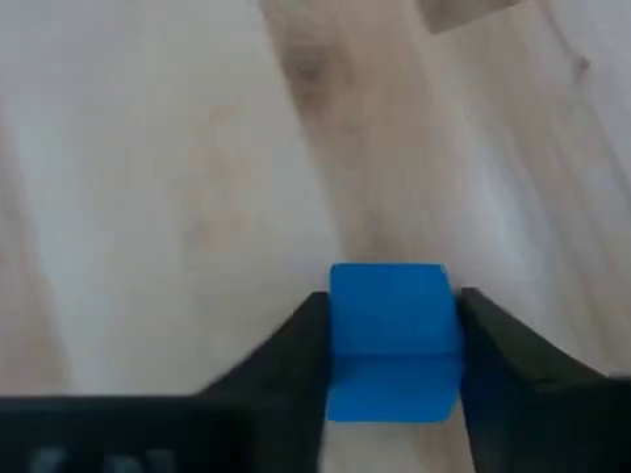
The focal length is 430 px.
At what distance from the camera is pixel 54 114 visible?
125 mm

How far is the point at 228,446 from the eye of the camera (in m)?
0.04

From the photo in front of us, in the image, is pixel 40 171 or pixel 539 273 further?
pixel 40 171

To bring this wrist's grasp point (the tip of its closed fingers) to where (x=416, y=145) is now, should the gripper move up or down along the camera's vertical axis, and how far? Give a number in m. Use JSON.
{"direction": "up", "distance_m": 0.042}

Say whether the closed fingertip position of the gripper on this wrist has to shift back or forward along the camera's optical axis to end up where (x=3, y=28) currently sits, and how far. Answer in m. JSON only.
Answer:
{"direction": "forward", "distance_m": 0.022}

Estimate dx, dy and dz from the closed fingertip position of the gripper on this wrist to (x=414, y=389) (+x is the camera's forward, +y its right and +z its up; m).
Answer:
(-0.015, 0.005, -0.015)

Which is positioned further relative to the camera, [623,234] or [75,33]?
[75,33]

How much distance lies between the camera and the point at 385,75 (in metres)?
0.11

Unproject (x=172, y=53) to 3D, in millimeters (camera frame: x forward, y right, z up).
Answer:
(120, -39, 51)

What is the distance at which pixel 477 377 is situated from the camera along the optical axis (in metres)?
0.08

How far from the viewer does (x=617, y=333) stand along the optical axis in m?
0.10

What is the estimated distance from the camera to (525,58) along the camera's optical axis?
0.339ft

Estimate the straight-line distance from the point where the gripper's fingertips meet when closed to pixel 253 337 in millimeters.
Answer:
34

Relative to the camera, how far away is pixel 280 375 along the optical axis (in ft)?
0.21

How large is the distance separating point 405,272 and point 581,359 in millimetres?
47

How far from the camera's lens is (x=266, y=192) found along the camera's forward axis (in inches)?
4.41

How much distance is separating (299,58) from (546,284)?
3.37 inches

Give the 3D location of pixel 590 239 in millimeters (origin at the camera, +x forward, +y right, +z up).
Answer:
(97, 66, -1)

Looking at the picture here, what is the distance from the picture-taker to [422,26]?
0.11 meters

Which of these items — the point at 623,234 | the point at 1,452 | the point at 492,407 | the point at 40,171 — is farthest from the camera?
the point at 40,171

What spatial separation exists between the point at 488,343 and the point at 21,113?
0.14 meters

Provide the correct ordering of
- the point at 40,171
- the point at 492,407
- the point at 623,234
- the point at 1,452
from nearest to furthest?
1. the point at 1,452
2. the point at 492,407
3. the point at 623,234
4. the point at 40,171

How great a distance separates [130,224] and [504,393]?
100mm

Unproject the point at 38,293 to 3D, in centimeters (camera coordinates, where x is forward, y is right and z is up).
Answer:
(12.1, -7.6, -1.6)

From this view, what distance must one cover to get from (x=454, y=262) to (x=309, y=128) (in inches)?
1.99

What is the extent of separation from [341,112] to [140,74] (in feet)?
0.19
